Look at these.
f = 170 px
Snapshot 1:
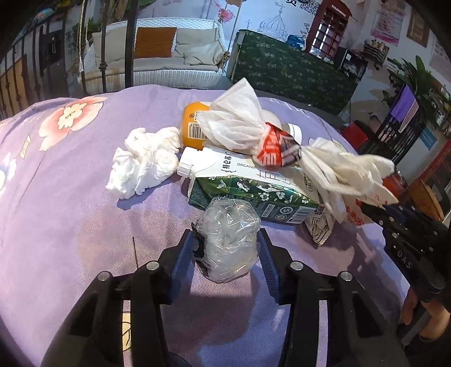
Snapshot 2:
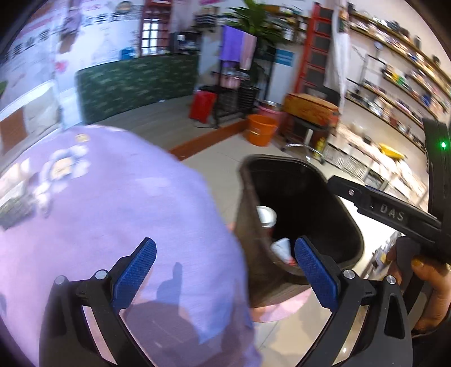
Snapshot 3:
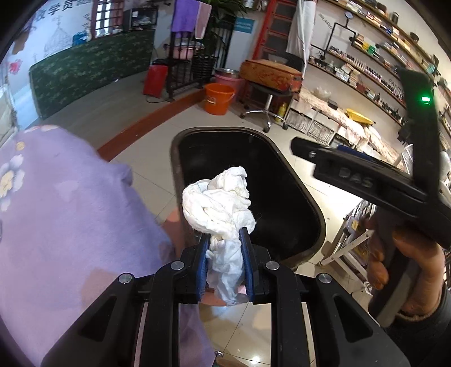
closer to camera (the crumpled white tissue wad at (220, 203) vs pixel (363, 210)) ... The crumpled white tissue wad at (220, 203).
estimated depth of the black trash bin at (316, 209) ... 9.9 inches.
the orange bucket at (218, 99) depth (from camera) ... 57.2 inches.
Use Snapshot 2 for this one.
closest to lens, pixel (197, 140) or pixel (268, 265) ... Pixel (268, 265).
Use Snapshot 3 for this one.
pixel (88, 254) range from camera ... 4.3 inches.
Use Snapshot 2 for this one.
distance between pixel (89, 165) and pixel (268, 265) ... 13.3 inches.
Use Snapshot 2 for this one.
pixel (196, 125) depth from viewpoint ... 62.8 inches.
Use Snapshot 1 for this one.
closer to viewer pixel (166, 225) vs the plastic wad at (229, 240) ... The plastic wad at (229, 240).
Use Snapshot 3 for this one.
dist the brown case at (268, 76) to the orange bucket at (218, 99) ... 19.9 inches.
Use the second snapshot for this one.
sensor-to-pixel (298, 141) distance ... 72.4 inches.
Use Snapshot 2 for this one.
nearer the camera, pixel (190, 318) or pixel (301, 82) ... Pixel (190, 318).
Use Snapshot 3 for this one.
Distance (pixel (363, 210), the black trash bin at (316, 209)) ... 32.6 inches.
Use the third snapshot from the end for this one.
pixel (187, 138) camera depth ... 6.8 inches.
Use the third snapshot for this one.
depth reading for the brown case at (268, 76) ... 46.9 inches.
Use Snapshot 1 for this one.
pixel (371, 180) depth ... 4.2 inches.
